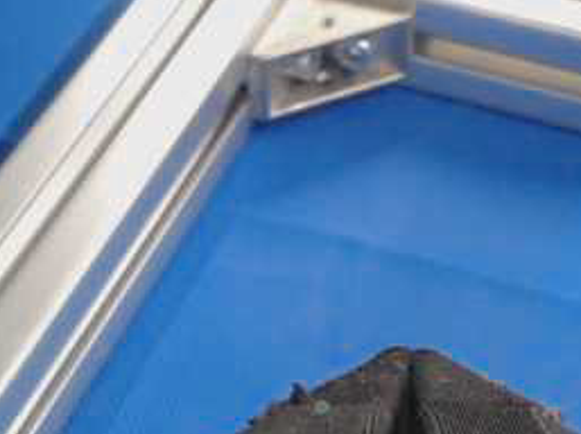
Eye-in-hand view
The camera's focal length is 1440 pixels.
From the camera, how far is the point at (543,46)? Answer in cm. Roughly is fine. 33 cm.
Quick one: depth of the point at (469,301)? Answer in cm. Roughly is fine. 30 cm.
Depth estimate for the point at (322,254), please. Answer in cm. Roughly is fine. 31 cm.
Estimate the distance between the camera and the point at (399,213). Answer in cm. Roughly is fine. 32 cm.
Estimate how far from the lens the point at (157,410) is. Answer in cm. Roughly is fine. 28 cm.
